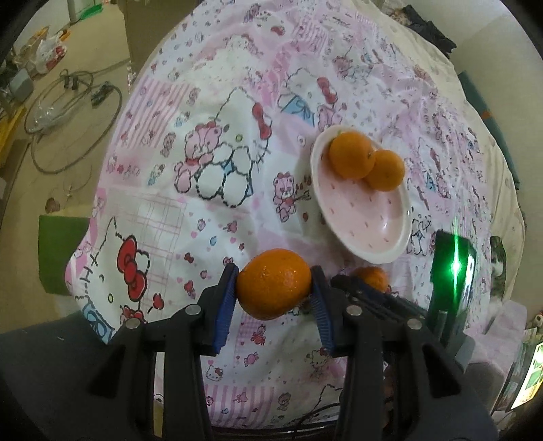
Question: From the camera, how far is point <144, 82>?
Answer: It's about 0.190 m away.

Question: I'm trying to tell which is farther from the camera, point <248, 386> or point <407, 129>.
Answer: Point <407, 129> lies farther out.

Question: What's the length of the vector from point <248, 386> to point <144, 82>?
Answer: approx 0.372 m

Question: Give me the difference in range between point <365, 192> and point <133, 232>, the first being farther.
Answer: Point <365, 192> is 0.120 m farther back.

